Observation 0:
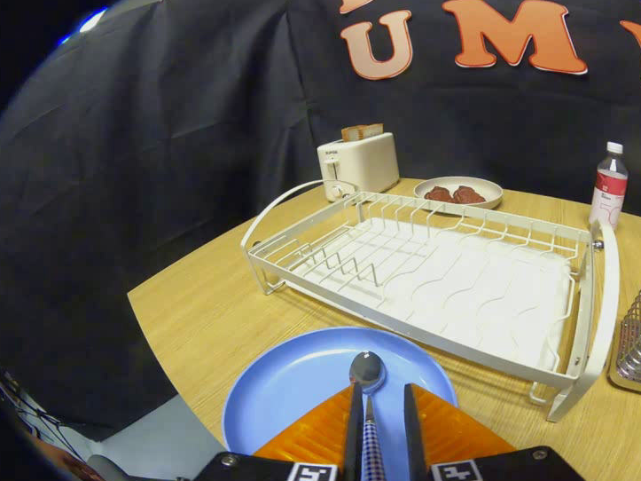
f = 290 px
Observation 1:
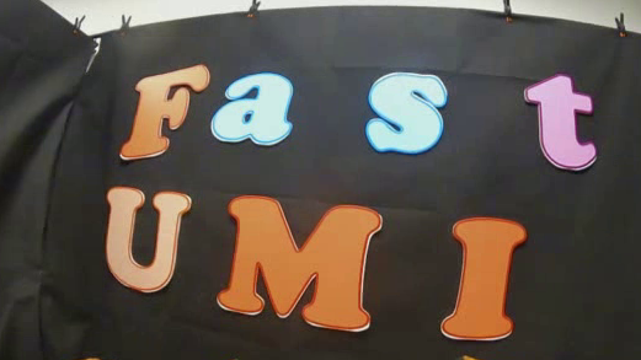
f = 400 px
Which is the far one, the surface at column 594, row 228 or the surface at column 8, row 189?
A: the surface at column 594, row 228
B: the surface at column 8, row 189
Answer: B
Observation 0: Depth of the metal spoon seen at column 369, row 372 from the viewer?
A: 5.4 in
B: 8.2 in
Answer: B
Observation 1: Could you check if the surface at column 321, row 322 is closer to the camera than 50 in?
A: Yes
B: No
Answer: A
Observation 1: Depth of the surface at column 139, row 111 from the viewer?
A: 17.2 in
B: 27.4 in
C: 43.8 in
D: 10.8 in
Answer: C
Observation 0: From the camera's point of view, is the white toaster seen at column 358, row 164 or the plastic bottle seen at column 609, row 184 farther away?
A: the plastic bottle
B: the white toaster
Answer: B
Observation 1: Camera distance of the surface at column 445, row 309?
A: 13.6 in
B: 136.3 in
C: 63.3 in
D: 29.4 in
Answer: D
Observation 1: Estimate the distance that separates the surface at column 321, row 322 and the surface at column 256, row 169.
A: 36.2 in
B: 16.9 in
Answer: B
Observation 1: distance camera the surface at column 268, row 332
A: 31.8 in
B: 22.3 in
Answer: A
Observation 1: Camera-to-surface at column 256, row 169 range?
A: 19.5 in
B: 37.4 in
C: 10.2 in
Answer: B
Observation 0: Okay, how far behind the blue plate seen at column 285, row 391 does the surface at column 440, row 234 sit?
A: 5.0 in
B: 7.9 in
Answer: B
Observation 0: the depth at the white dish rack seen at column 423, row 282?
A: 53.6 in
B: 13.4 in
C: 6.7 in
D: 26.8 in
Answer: B
